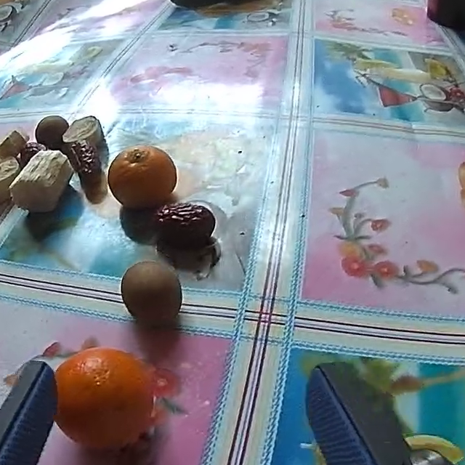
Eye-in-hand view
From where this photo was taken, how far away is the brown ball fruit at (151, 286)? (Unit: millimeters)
Roughly 170 millimeters.
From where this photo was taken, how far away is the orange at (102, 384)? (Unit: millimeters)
Roughly 132 millimeters.
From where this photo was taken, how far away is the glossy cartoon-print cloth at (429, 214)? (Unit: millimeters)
Roughly 195 millimeters.
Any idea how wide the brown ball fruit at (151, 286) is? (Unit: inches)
I'd estimate 0.9 inches.
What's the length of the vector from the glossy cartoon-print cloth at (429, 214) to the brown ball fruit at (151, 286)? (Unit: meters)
They're about 0.141 meters apart.
